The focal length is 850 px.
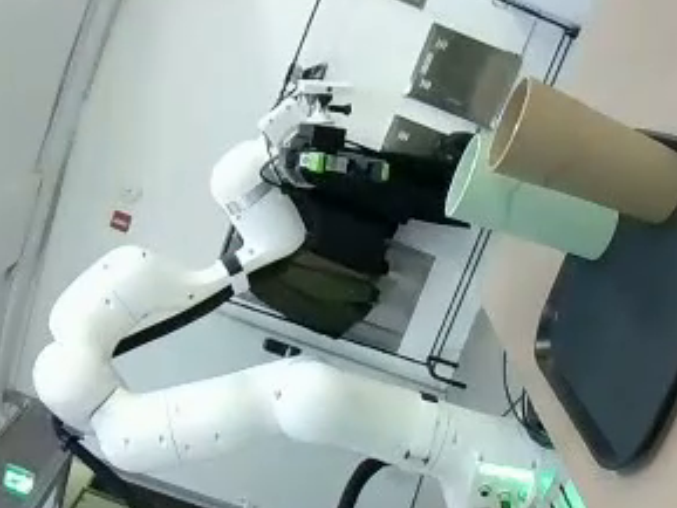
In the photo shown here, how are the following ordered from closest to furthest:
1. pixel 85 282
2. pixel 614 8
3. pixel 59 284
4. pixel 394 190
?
pixel 614 8, pixel 85 282, pixel 394 190, pixel 59 284

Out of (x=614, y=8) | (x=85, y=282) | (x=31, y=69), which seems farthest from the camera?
(x=31, y=69)

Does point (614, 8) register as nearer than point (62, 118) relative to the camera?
Yes

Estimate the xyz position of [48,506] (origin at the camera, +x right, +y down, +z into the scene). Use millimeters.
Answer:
(-1677, 1387, 4480)

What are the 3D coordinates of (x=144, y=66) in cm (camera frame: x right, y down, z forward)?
(-109.2, -102.7, 455.5)

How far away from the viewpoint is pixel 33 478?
15.143 feet

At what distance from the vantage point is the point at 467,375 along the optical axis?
4.435 metres

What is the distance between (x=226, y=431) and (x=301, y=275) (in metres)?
3.175

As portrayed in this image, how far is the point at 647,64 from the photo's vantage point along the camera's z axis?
0.866 m

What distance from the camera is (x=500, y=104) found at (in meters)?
4.412

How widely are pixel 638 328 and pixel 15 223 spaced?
3.999m

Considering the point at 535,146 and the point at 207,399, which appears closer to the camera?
the point at 535,146

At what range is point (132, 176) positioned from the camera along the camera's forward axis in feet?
15.305

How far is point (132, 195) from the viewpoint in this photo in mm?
4684

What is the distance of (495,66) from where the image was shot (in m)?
4.386

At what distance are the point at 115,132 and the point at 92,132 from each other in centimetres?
14.4

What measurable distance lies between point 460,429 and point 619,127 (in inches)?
22.64

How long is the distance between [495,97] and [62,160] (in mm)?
2373

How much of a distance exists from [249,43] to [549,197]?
12.860 feet

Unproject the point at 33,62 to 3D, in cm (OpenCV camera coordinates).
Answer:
(-143.0, -88.3, 371.8)

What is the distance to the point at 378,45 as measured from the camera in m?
4.424

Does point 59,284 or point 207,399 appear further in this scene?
point 59,284

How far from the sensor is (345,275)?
4.276m
